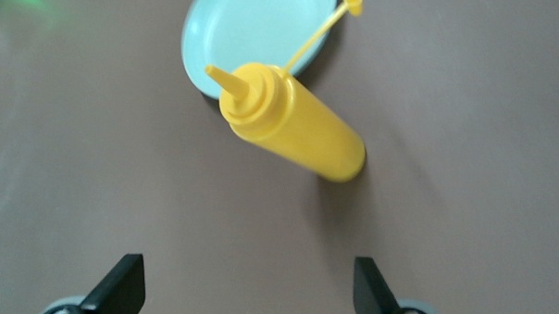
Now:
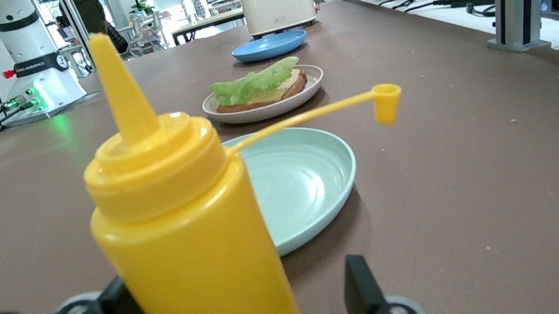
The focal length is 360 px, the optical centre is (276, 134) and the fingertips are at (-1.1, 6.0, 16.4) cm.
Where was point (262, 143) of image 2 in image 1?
out of view
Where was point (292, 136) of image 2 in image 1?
out of view
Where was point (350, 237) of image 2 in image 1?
[345, 31]
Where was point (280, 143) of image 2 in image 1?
out of view
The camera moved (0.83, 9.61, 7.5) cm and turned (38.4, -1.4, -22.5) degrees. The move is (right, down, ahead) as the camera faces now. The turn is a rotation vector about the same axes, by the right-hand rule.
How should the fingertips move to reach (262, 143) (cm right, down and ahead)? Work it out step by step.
Match in image 1: out of view, so can't triangulate
Estimated depth ≈ 40.0 cm
Right of the camera = (x - centre x) × depth / focal length = (262 - 276) × 40.0 / 360 = -1.6 cm
Down from the camera = (y - centre y) × depth / focal length = (143 - 134) × 40.0 / 360 = 1.0 cm
From the fingertips = (right, down, depth) - fingertips = (-1.6, 1.0, 40.0) - (-1.1, 6.0, 16.4) = (-0.5, -5.0, 23.6) cm
Would the fingertips close on that exact spot? no
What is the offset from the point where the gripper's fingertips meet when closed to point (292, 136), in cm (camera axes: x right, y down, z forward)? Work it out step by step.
Match in image 1: out of view, so can't triangulate
Estimated depth ≈ 38.8 cm
Right of the camera = (x - centre x) × depth / focal length = (292 - 276) × 38.8 / 360 = 1.7 cm
Down from the camera = (y - centre y) × depth / focal length = (136 - 134) × 38.8 / 360 = 0.2 cm
From the fingertips = (right, down, depth) - fingertips = (1.7, 0.2, 38.8) - (-1.1, 6.0, 16.4) = (2.8, -5.8, 22.4) cm
Would the fingertips close on that exact spot? no
